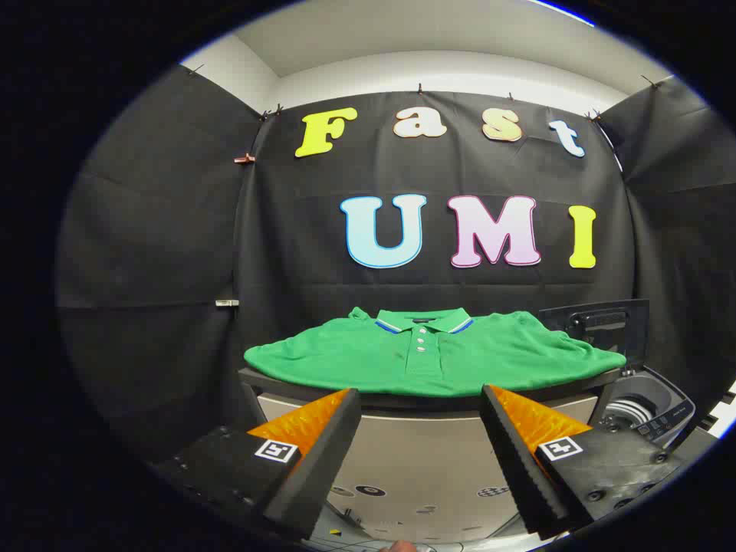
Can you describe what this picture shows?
A fisheye view shows a green collared shirt laid flat in front of a black curtain with colorful letters on it, with a gripper's orange and black fingers in the foreground.

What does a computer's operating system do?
It manages the computer's hardware and lets other programs run.

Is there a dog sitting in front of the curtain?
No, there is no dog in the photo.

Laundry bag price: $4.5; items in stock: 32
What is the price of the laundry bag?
The laundry bag costs $4.5.

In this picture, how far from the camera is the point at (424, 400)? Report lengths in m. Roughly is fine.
Close to 0.19 m.

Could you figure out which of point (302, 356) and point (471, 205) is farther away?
Farther: point (471, 205)

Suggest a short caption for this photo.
Gripper facing a green polo shirt

